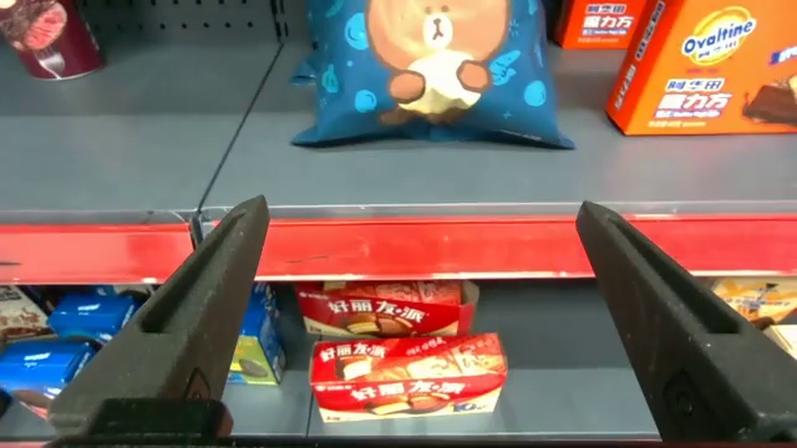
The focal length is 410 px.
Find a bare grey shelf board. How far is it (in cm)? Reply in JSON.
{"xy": [117, 135], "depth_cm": 32.3}
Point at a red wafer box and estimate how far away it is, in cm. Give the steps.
Pixel: (411, 377)
Endpoints: (310, 383), (507, 371)
Size in pixels = sqrt((507 - 310)^2 + (383 - 371)^2) = 197 px
Real size: about 23.3 cm
Depth = focal length * real size / size in pixels = 410 * 23.3 / 197 = 48.5 cm
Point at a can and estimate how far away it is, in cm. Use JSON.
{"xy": [45, 31], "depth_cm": 37.3}
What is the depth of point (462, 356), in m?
0.493
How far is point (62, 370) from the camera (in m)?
0.479
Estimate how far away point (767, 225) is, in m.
0.234
